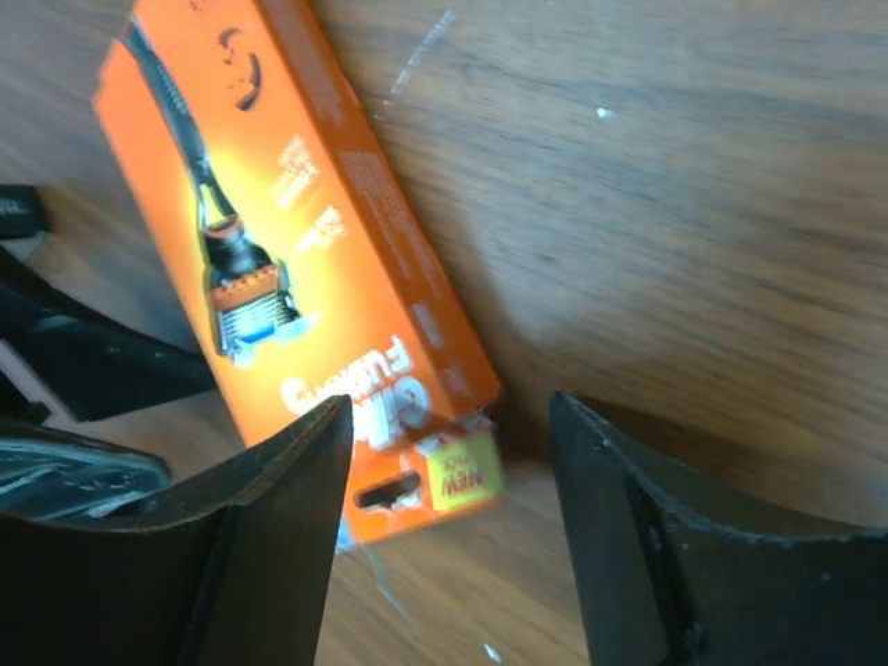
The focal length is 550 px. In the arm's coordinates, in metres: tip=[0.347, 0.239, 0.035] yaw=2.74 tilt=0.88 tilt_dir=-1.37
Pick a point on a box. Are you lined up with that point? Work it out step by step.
Box: pixel (315, 294)
Spot straight below the gripper: (449, 407)
Offset right in the image ≈ -0.047 m
Offset up in the image ≈ 0.029 m
Image right, in the arm's axes = (cos(yaw), sin(yaw)) = (cos(2.74), sin(2.74)) = (-0.920, 0.391)
Image up, in the arm's axes = (-sin(yaw), cos(yaw)) = (-0.391, -0.920)
Move = offset right * image right + offset up * image up = -0.047 * (-0.920, 0.391) + 0.029 * (-0.391, -0.920) = (0.032, -0.045) m
New position = tip + move = (0.347, 0.239) + (0.032, -0.045) = (0.379, 0.194) m
Length of the move = sqrt(0.032^2 + (-0.045)^2) = 0.055 m
Lined up (within 0.02 m)? 0.055 >= 0.02, so no
